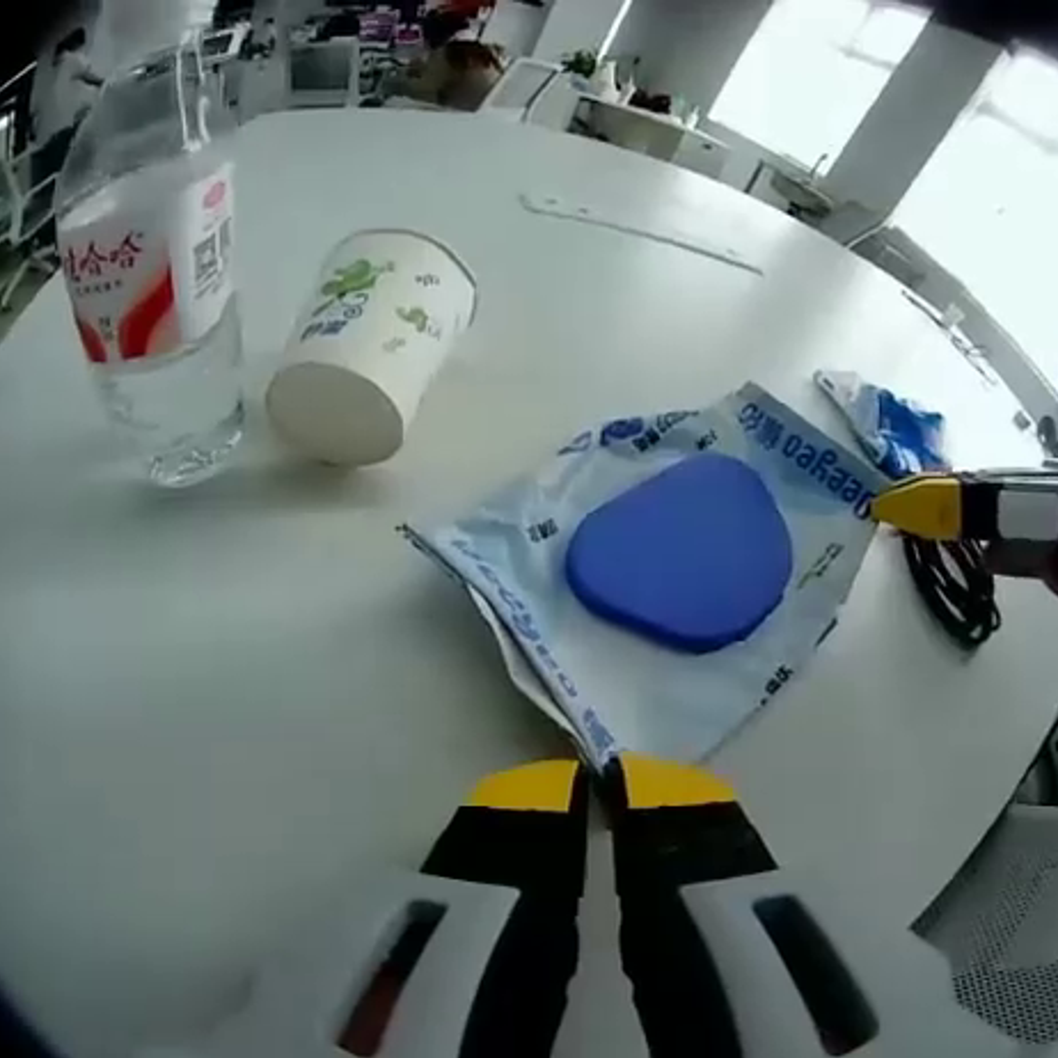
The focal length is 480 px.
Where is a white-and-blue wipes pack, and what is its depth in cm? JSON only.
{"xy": [518, 550], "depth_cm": 15.4}
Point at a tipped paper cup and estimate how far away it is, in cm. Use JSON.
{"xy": [372, 344], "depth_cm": 12.8}
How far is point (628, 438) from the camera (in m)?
0.21
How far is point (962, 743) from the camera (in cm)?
20.0
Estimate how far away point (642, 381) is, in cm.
25.5
